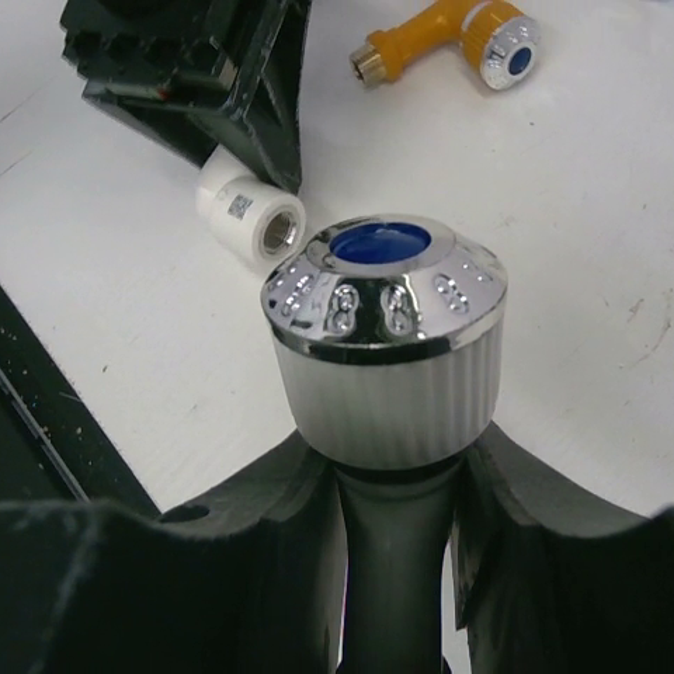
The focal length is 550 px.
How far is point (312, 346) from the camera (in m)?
0.075
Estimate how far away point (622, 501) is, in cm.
23.7
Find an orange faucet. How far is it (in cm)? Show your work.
Pixel: (497, 38)
Edge pixels: (367, 42), (537, 45)
Span in pixels = √((537 - 367)² + (45 - 42)²) = 170 px
Actual span ≈ 9.5 cm
Distance = focal length · actual span / span in pixels = 550 · 9.5 / 170 = 30.7 cm
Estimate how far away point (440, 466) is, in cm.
9.2
